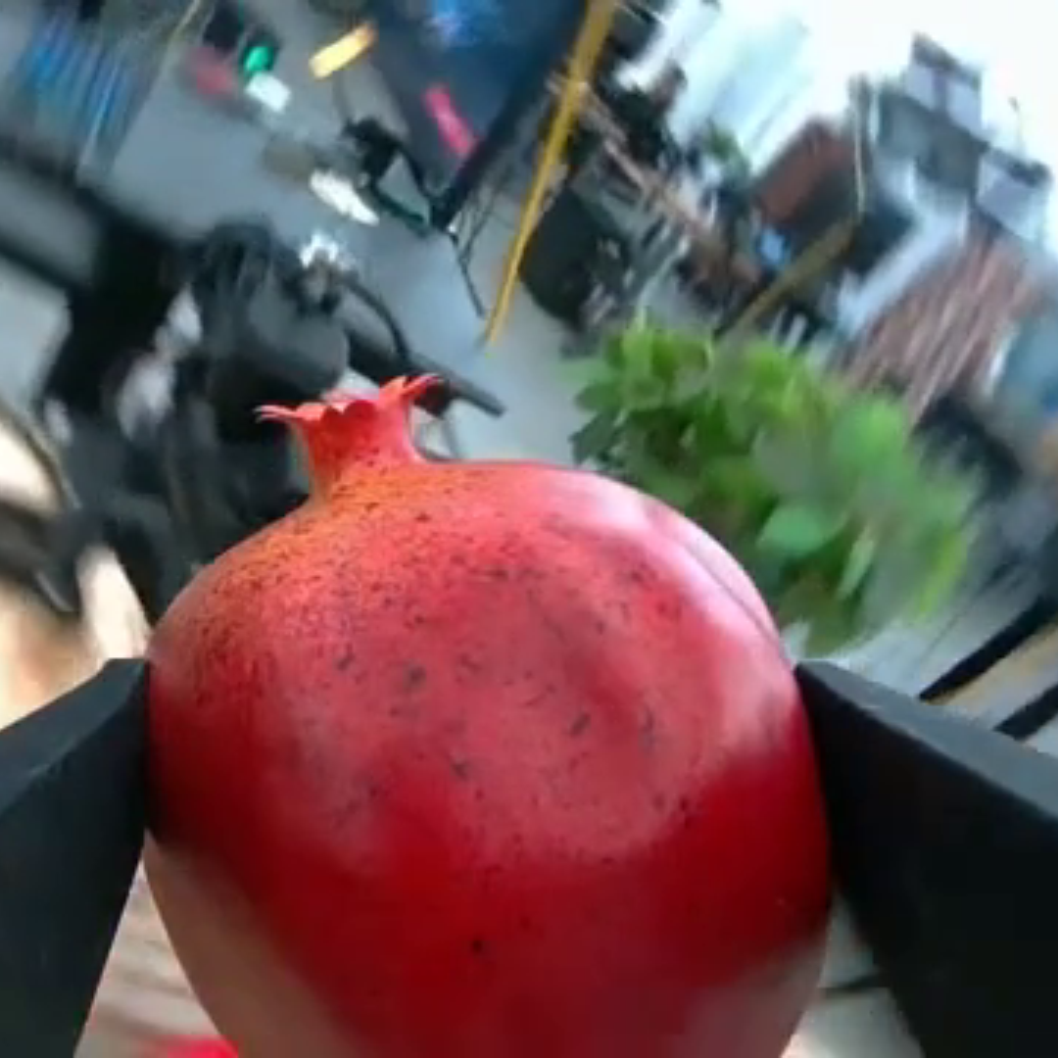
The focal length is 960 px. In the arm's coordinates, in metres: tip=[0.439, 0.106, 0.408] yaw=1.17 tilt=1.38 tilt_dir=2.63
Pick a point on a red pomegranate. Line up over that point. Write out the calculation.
Red pomegranate: pixel (492, 841)
Spot straight below the gripper: (488, 696)
Offset right in the image ≈ -0.008 m
Offset up in the image ≈ -0.030 m
Image right, in the arm's axes = (cos(yaw), sin(yaw)) = (cos(1.17), sin(1.17)) = (0.390, 0.921)
Image up, in the arm's axes = (-sin(yaw), cos(yaw)) = (-0.921, 0.390)
Move = offset right × image right + offset up × image up = -0.008 × (0.390, 0.921) + (-0.030) × (-0.921, 0.390) = (0.025, -0.019) m
Goal = tip + move = (0.439, 0.106) + (0.025, -0.019) = (0.464, 0.087) m
Distance to move = √(0.025² + (-0.019)²) = 0.031 m
Lined up before moving (within 0.02 m)? 0.031 ≥ 0.02, so no
